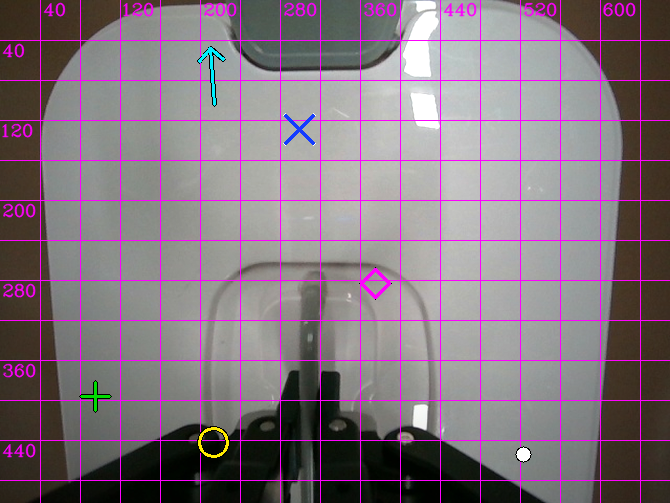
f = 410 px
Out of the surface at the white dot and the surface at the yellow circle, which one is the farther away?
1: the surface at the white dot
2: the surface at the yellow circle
1

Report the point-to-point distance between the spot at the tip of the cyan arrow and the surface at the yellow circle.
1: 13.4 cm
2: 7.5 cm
1

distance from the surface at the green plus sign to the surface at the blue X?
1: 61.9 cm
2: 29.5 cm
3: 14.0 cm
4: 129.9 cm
3

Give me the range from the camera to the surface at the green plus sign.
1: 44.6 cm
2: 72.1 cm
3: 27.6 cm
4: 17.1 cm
4

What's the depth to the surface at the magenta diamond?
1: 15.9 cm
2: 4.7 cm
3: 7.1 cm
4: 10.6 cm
1

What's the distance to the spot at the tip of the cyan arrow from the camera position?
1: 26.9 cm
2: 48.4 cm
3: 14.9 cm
3

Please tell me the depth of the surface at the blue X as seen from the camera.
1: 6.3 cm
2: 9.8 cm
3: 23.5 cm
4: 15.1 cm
4

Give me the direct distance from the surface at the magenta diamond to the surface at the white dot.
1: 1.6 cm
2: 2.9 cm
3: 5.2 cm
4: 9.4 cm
4

